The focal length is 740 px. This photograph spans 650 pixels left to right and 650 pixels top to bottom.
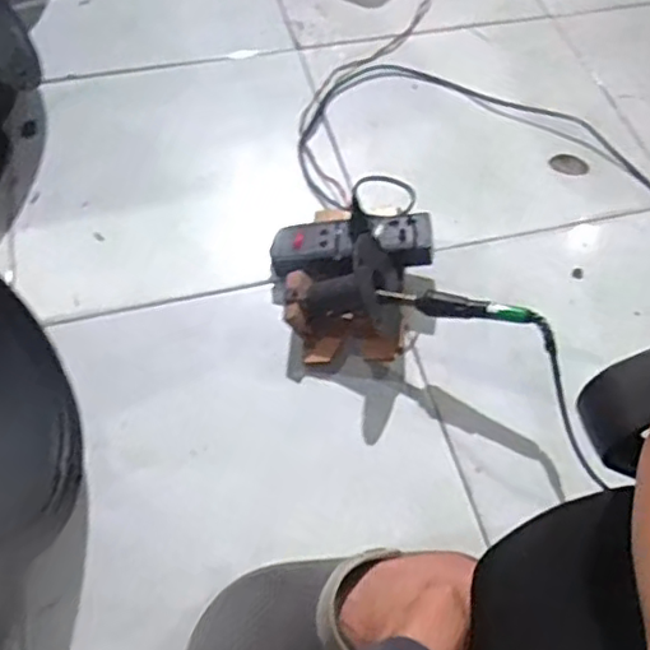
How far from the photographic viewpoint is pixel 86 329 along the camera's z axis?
764mm

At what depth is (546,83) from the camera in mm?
1009

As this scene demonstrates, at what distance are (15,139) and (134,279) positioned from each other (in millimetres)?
257

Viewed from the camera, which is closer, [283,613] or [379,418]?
[283,613]

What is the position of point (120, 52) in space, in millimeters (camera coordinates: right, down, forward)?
(-281, -375, 1016)

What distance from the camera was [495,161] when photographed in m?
0.910

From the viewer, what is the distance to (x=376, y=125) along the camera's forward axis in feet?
3.082

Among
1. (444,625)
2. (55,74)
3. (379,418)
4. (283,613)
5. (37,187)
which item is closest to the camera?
(444,625)

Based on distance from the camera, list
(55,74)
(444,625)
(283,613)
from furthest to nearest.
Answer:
(55,74), (283,613), (444,625)

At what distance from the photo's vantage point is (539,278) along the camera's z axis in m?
0.818

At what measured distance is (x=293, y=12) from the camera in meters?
1.067

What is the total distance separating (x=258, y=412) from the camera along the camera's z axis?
0.734 meters

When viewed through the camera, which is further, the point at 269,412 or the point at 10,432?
the point at 269,412

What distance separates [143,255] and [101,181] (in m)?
0.109

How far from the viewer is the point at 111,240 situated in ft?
2.756

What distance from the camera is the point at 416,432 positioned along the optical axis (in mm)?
718

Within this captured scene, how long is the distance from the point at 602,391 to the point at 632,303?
1.195 ft

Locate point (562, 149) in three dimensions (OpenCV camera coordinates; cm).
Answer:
(30.3, -22.4, 92.3)

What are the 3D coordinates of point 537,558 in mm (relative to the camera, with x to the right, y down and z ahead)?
(156, 171, 538)

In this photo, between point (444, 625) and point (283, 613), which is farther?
point (283, 613)

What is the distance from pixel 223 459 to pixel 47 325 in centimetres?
23.0

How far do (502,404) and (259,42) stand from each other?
63.5cm

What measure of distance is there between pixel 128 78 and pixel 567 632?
831mm
